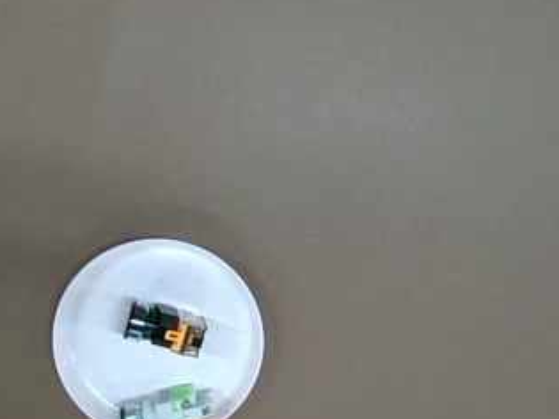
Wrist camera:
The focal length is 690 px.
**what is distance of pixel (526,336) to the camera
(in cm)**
It's 64.1 cm away.

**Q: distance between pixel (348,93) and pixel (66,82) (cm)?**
Around 24.3 cm.

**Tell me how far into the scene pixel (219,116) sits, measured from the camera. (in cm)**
Pixel (219,116) sits about 59.6 cm away.

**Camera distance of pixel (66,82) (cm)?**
58.1 cm or so.

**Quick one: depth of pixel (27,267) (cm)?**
Roughly 59.6 cm.

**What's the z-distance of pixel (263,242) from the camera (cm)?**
Depth: 61.2 cm.

